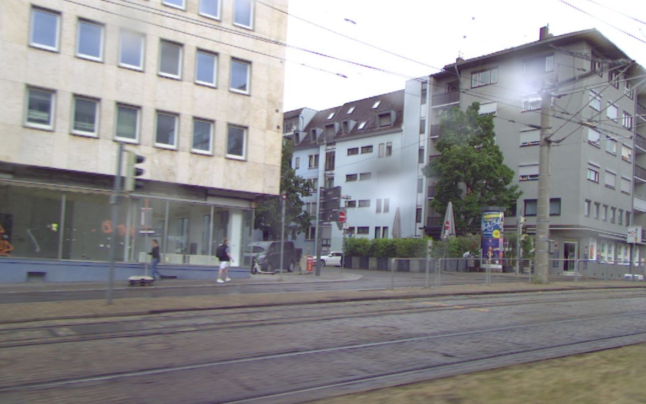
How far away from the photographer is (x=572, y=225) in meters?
41.4

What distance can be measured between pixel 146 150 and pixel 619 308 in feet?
54.3

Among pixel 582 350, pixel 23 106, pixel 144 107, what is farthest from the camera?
pixel 144 107

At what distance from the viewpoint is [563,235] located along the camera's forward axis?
4340cm

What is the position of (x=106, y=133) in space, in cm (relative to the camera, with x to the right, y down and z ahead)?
(-818, -250, 2016)

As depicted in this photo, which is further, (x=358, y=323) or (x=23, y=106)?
(x=23, y=106)

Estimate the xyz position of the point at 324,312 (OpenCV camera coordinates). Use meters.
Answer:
(0.03, 2.04, 10.30)

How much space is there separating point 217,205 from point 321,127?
3519 centimetres

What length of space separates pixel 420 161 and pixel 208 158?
32029mm

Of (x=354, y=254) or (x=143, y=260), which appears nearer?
(x=143, y=260)

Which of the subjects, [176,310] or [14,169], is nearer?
[176,310]

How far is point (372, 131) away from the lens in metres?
55.9

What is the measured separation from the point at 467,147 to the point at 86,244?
2641 centimetres

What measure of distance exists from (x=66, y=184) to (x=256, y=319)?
1380cm

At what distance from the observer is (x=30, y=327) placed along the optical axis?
8057 millimetres

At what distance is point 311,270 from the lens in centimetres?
2859

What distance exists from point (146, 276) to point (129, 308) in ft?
31.0

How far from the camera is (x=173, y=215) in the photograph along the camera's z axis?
3308 cm

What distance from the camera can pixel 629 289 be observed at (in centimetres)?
1754

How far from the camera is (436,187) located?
140 ft

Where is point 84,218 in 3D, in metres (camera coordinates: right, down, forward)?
(-11.61, 0.76, 25.68)

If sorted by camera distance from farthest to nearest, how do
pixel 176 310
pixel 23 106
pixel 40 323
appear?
pixel 23 106 → pixel 176 310 → pixel 40 323

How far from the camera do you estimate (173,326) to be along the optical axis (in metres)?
8.32
